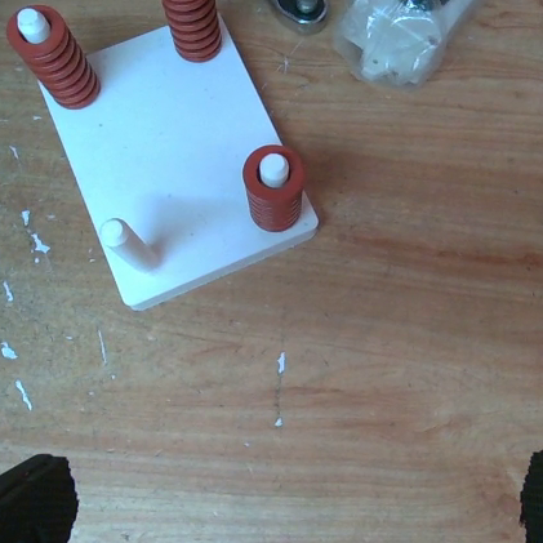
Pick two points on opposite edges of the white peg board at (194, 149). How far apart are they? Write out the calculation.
Real size ≈ 12.0 cm
Endpoints: (83, 197), (269, 117)
Size in pixels = sqrt((269 - 83)^2 + (197 - 117)^2) = 202 px
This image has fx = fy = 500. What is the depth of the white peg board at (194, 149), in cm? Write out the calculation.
Depth = focal length * real size / size in pixels = 500 * 12.0 / 202 = 29.7 cm
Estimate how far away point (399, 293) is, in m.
0.30
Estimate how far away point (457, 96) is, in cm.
32.4
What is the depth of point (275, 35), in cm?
32.9
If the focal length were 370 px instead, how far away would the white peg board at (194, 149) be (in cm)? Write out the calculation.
Depth = focal length * real size / size in pixels = 370 * 12.0 / 202 = 22.0 cm
